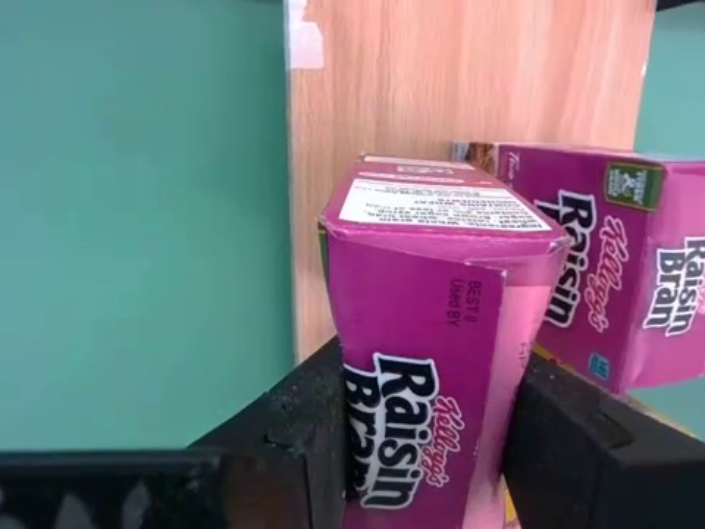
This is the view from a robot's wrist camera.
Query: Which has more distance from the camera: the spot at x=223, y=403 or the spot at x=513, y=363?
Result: The spot at x=223, y=403.
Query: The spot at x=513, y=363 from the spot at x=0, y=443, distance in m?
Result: About 0.280 m.
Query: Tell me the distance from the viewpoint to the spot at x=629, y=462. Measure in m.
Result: About 0.052 m.
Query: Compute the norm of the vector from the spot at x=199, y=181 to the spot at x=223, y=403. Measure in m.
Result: About 0.126 m.
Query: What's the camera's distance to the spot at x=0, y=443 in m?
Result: About 0.249 m.
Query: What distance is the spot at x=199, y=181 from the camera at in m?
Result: About 0.242 m.
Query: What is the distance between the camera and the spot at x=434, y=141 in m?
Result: About 0.234 m.
